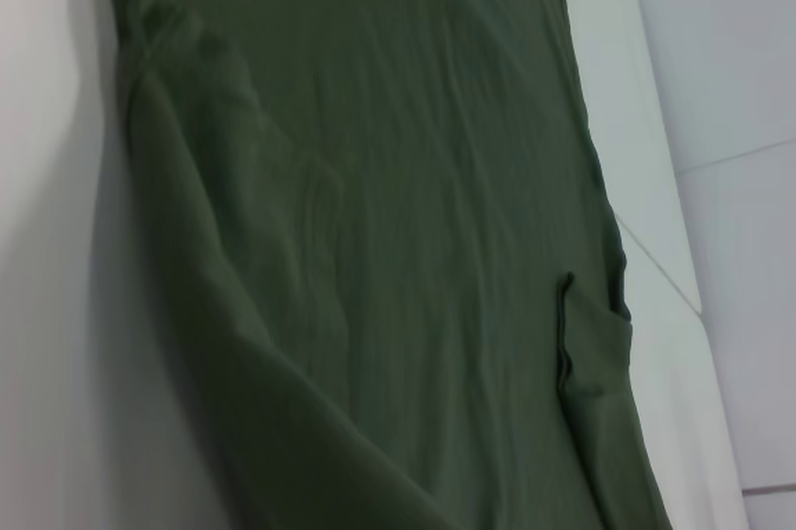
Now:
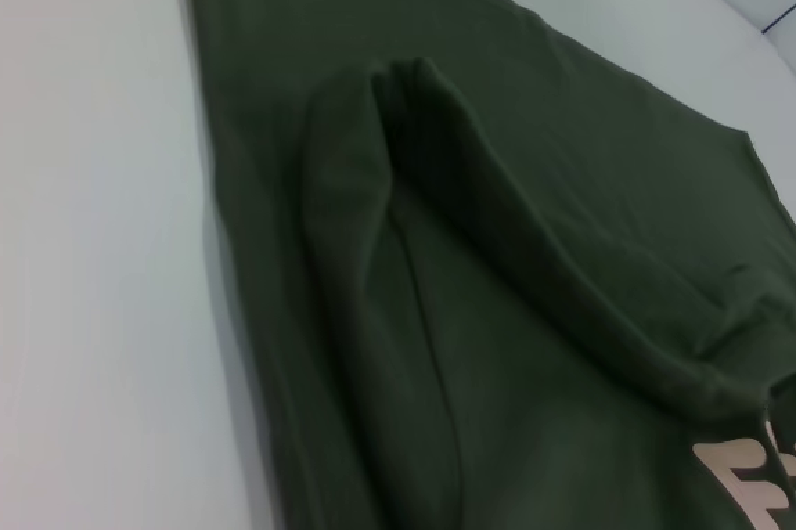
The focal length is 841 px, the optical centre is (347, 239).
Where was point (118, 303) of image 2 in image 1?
out of view
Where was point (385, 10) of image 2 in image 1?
out of view
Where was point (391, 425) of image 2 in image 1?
[216, 85]
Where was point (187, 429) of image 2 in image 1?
[33, 9]
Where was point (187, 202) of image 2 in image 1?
out of view
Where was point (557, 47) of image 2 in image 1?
out of view
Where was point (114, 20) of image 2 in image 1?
out of view
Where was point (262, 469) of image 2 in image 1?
[94, 72]
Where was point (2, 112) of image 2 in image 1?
out of view
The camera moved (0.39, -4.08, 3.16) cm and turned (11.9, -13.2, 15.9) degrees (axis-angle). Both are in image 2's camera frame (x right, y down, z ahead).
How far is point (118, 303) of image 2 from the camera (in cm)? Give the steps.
Match in image 1: out of view, so can't triangulate
Depth by eye: about 21.4 cm
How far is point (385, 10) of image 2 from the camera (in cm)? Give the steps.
Match in image 1: out of view, so can't triangulate
Depth by eye: about 41.8 cm
